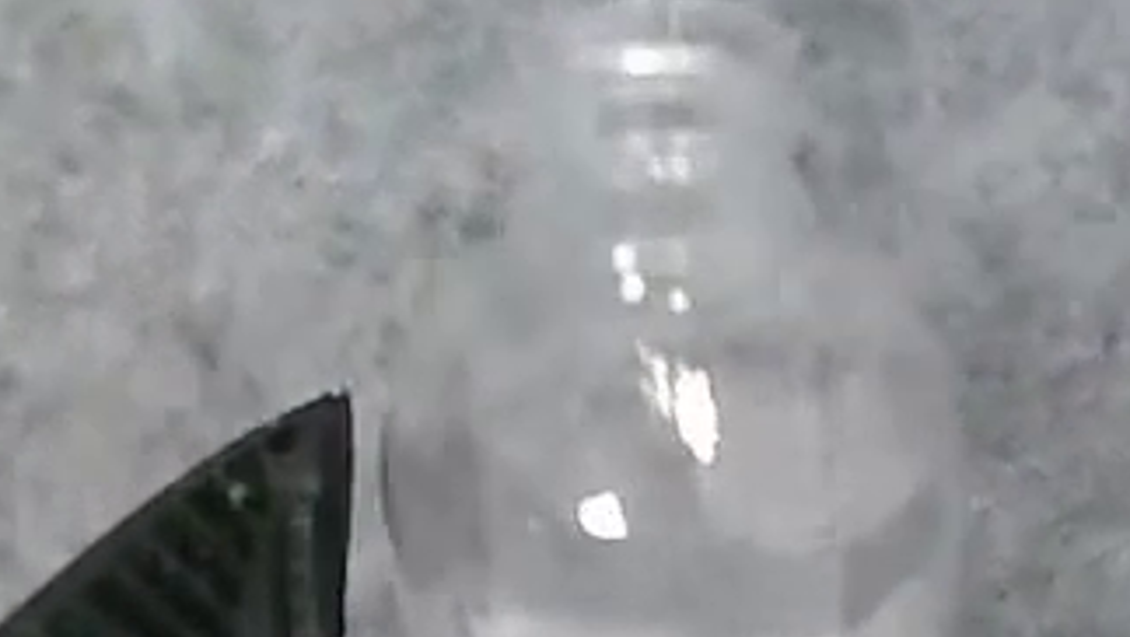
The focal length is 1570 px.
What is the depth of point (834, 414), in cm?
13.5
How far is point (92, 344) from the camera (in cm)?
13.3
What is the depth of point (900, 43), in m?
0.13
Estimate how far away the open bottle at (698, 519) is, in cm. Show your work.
True size: about 5.2 cm
Edges: (386, 519), (960, 519)
Apparent size = 960 - 386 = 574 px
Distance from the camera = focal length * true size / apparent size = 1570 * 5.2 / 574 = 14.2 cm
